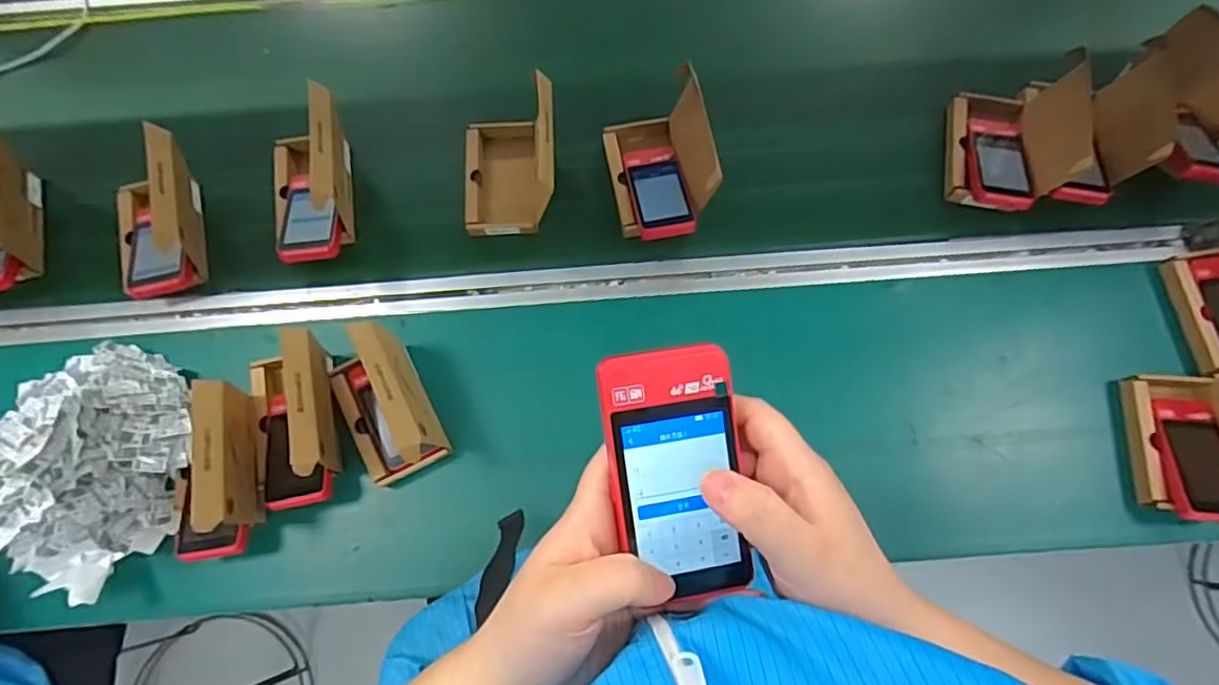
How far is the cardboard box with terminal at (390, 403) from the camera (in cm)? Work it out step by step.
Endpoints: (346, 324), (415, 472)
True size ~ 16.1 cm
Size in the image = sqrt((415 - 346)**2 + (472 - 324)**2) = 163 px
Focal length ~ 640 px
Depth = focal length * true size / size in the image = 640 * 16.1 / 163 = 63.2 cm
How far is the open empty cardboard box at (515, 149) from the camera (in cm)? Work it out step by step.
Endpoints: (534, 70), (533, 233)
True size ~ 18.3 cm
Size in the image = sqrt((534 - 533)**2 + (233 - 70)**2) = 163 px
Depth = focal length * true size / size in the image = 640 * 18.3 / 163 = 71.9 cm
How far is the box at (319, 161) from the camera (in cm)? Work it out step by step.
Endpoints: (308, 81), (316, 260)
True size ~ 19.7 cm
Size in the image = sqrt((316 - 308)**2 + (260 - 81)**2) = 179 px
Depth = focal length * true size / size in the image = 640 * 19.7 / 179 = 70.4 cm
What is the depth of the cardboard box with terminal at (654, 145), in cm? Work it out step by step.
Endpoints: (689, 63), (625, 238)
True size ~ 20.9 cm
Size in the image = sqrt((689 - 625)**2 + (238 - 63)**2) = 186 px
Depth = focal length * true size / size in the image = 640 * 20.9 / 186 = 71.9 cm
